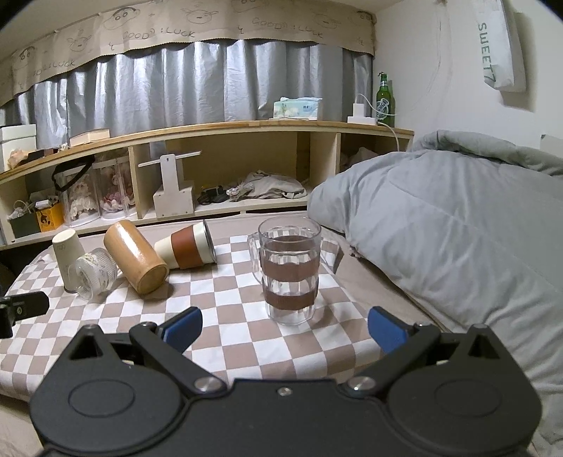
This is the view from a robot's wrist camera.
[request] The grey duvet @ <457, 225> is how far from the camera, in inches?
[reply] Its depth is about 15.9 inches.
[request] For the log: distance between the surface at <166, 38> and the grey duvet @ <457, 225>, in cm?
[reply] Straight line: 119.3 centimeters.
